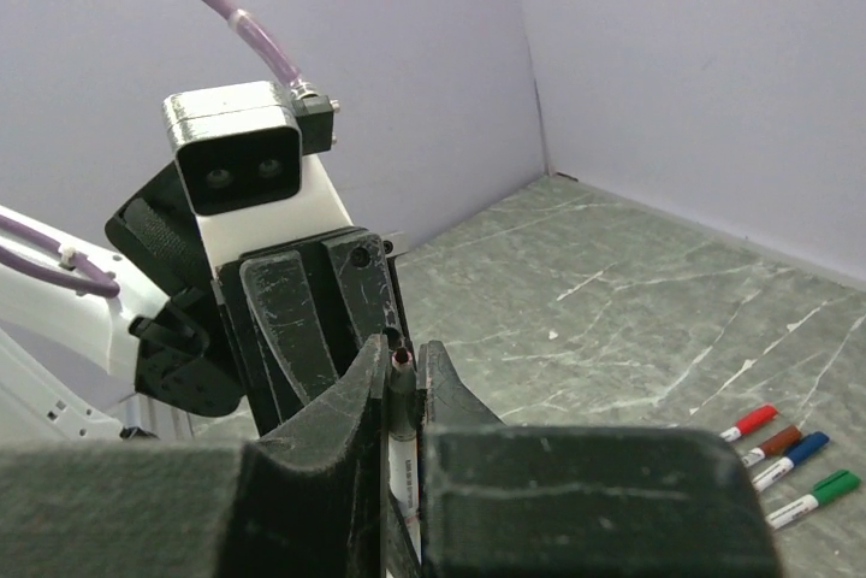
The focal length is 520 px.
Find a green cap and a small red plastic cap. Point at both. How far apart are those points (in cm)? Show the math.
Green cap: at (841, 482), depth ≈ 41.1 cm
Small red plastic cap: at (764, 414), depth ≈ 47.4 cm
Difference in the image plane ≈ 4.4 cm
Depth difference = 47.4 - 41.1 = 6.3 cm
Total distance = √(difference in the image plane² + depth difference²) = √(4.4² + 6.3²) = 7.7 cm
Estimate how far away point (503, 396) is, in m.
0.586
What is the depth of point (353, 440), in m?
0.076
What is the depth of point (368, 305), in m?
0.196
